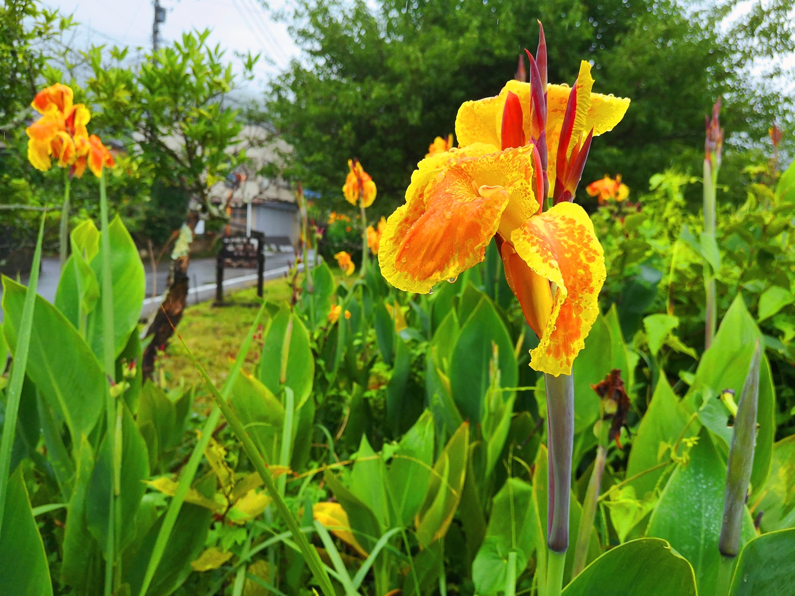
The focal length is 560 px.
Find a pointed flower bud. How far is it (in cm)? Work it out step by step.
Position in the image: (740, 458)
Edges: (727, 556), (757, 339)
Size in the image = sqrt((757 - 727)**2 + (556 - 339)**2) = 219 px
Actual size ~ 11.0 cm
Depth = focal length * actual size / size in the image = 560 * 11.0 / 219 = 28.1 cm
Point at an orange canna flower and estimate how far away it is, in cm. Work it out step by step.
Position in the image: (512, 210)
Edges: (531, 57), (531, 365)
Size in the image = 365 - 57 = 308 px
Actual size ~ 13.6 cm
Depth = focal length * actual size / size in the image = 560 * 13.6 / 308 = 24.7 cm
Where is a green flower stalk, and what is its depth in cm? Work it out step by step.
Position in the image: (708, 211)
Edges: (706, 347), (718, 99)
Size in the image = sqrt((718 - 706)**2 + (347 - 99)**2) = 248 px
Actual size ~ 28.7 cm
Depth = focal length * actual size / size in the image = 560 * 28.7 / 248 = 64.8 cm
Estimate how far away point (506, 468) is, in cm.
59.6
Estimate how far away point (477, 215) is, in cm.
24.0
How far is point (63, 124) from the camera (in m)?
0.652
